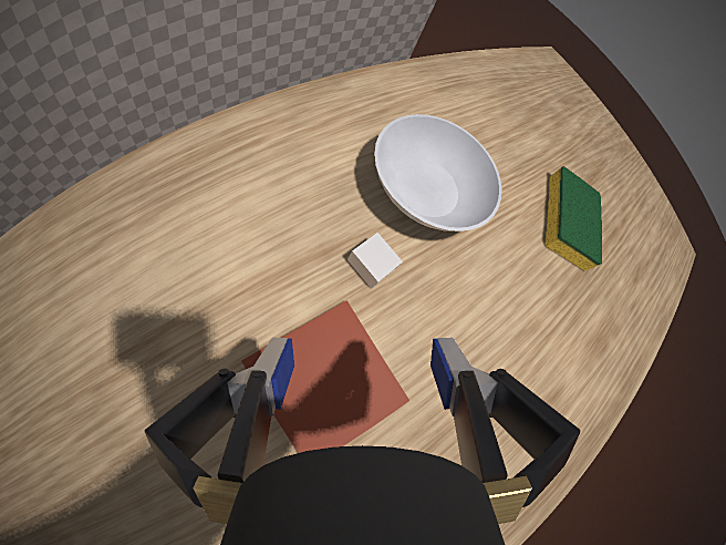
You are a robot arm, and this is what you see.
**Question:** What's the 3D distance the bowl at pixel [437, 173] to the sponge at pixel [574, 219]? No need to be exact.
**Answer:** 167 mm

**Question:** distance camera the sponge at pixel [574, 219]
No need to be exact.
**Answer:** 334 mm

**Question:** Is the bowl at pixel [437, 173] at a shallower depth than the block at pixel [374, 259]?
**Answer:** nope

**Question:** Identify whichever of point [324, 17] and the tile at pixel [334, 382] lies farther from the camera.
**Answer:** point [324, 17]

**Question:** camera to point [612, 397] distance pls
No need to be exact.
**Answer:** 312 mm

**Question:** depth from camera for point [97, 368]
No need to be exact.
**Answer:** 208 mm

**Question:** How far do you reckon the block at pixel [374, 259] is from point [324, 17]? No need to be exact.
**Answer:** 650 mm

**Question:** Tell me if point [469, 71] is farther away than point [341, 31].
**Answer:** nope

